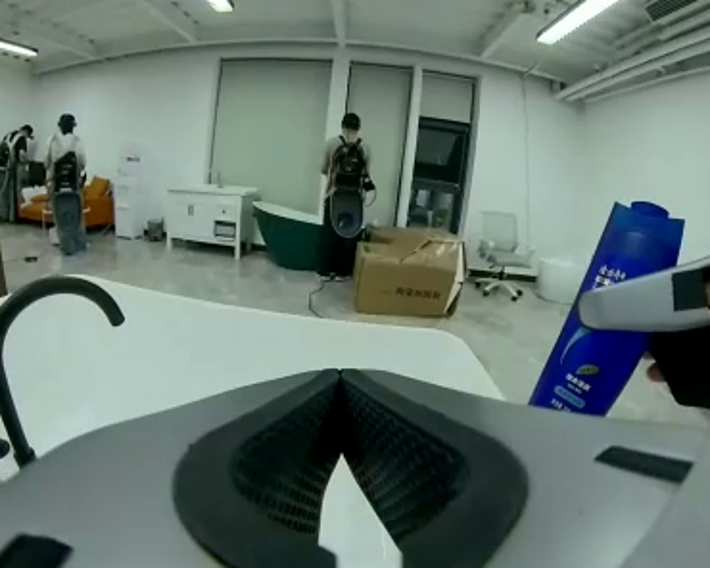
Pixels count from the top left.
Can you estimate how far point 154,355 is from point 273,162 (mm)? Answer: approx. 3233 mm
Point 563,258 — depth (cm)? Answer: approx. 307.3 cm
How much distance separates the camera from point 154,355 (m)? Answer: approx. 0.693 m
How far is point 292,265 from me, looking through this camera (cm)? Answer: approx. 308.4 cm
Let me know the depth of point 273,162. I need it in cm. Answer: approx. 336.0 cm
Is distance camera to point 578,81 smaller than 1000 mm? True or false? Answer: false
